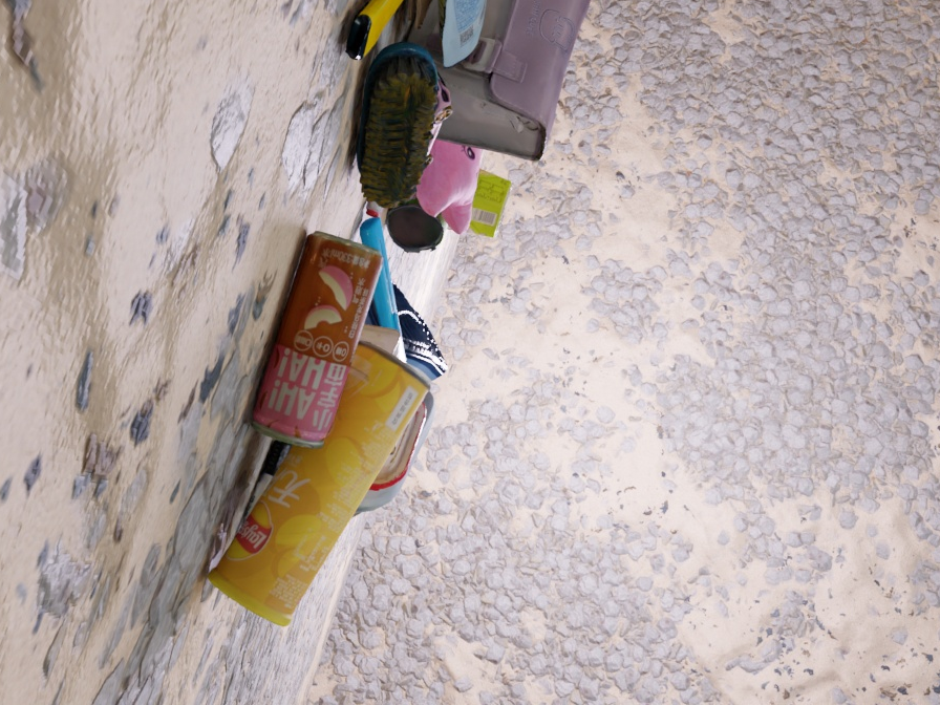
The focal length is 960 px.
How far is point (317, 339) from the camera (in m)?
0.657
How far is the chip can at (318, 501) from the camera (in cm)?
73.2
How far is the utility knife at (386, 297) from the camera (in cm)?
92.8
